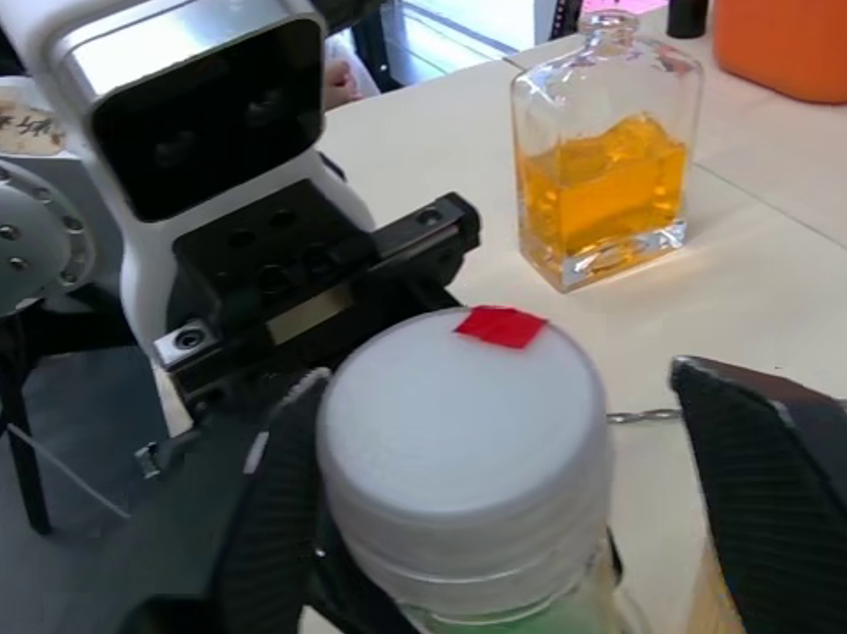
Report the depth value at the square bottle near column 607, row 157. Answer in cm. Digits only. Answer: 37.8
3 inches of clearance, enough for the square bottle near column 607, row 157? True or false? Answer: False.
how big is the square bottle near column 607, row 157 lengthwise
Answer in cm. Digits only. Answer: 14.7
